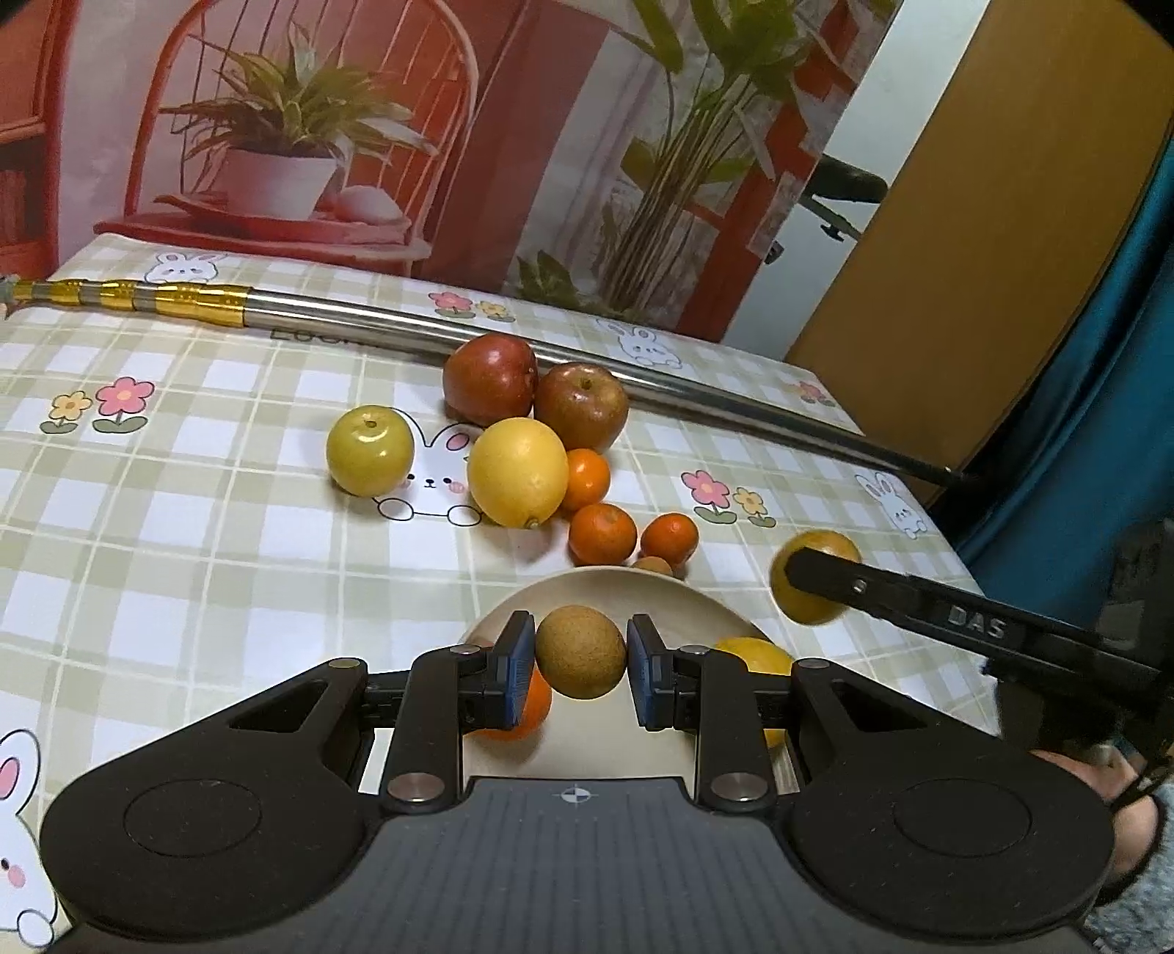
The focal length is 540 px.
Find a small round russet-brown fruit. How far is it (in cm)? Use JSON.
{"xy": [580, 654], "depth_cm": 13.2}
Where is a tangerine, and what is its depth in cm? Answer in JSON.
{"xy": [601, 538], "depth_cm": 28.1}
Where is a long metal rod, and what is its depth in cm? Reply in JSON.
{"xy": [230, 306], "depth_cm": 31.0}
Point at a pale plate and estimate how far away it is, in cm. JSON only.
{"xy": [596, 737], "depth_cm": 21.9}
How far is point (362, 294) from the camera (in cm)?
41.8
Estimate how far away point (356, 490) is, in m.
0.253
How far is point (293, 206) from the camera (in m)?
0.525
